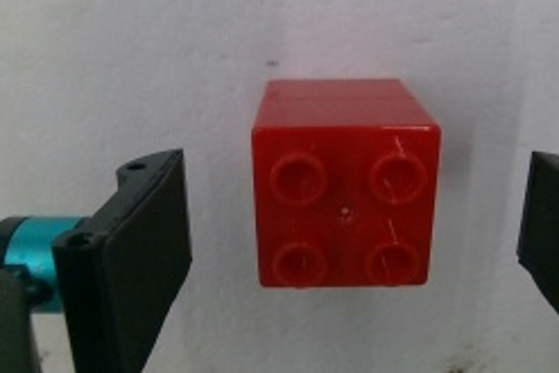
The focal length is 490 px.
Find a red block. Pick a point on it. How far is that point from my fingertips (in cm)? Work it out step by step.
Where the fingertips would meet: at (349, 191), depth ≈ 11.4 cm
Red block: at (345, 184), depth ≈ 8.2 cm
Forward = object depth - fingertip depth = 8.2 - 11.4 = -3.2 cm
Right of the fingertips ≈ -0.3 cm
Down from the fingertips ≈ -0.3 cm
Straight-line distance = sqrt(forward^2 + right^2 + down^2) = sqrt((-3.2)^2 + (-0.3)^2 + (-0.3)^2) = 3.2 cm
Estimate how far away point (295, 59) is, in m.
0.114
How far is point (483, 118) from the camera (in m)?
0.121
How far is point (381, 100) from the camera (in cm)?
9.7
